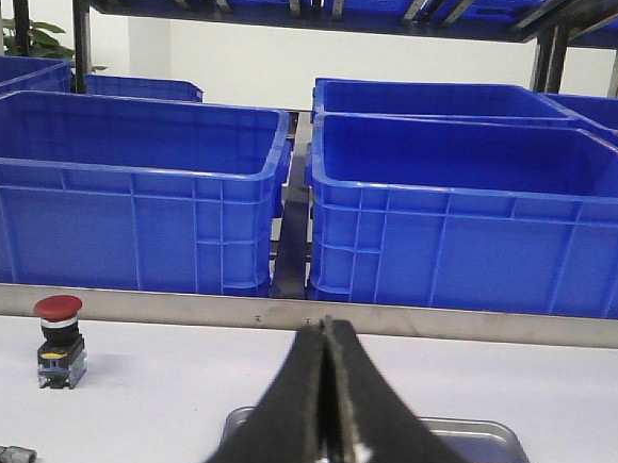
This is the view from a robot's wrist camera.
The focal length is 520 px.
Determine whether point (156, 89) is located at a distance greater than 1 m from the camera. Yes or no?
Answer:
yes
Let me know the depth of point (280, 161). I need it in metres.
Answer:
0.610 m from the camera.
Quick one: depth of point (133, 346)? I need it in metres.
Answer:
Maybe 0.546 m.
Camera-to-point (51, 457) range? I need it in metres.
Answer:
The camera is 0.394 m from point (51, 457).
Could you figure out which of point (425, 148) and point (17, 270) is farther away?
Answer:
Point (425, 148), I'd say.
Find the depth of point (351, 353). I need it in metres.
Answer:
Roughly 0.097 m.
